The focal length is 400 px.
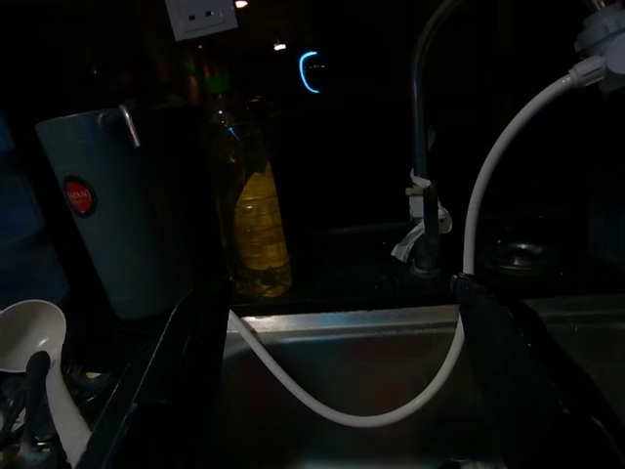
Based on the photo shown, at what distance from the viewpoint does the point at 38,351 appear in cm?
39.5

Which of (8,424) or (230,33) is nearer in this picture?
(8,424)

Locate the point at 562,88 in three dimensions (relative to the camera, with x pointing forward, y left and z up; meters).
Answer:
(0.292, -0.186, 0.101)

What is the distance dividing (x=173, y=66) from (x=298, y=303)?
0.321 meters

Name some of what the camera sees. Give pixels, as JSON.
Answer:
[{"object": "tap", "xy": [421, 194]}]

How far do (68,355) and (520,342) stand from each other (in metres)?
0.463

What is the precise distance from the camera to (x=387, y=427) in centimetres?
42.5

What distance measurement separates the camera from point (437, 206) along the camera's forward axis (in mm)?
387

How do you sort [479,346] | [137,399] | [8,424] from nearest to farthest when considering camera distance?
[137,399], [479,346], [8,424]

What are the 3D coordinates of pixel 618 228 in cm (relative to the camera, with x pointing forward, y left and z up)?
(39.6, -31.2, -0.4)

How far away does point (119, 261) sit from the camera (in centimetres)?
43.7

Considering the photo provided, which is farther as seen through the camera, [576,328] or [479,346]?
[576,328]

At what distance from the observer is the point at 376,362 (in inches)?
16.73

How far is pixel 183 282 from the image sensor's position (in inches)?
18.55

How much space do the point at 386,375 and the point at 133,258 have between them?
30.8cm

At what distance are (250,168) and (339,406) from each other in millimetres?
286

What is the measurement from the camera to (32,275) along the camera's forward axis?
491 millimetres

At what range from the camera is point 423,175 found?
421 millimetres
